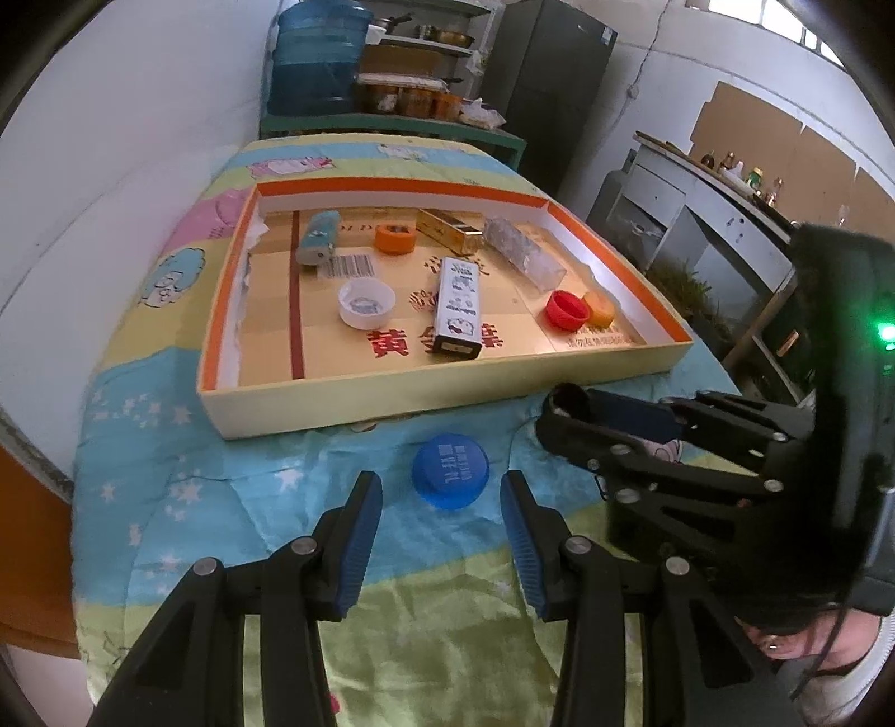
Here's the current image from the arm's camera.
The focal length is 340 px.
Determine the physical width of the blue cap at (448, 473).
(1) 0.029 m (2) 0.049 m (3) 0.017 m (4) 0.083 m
1
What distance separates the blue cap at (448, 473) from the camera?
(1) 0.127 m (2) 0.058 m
1
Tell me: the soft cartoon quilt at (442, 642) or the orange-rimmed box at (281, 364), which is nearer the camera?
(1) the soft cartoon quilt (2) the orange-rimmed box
1
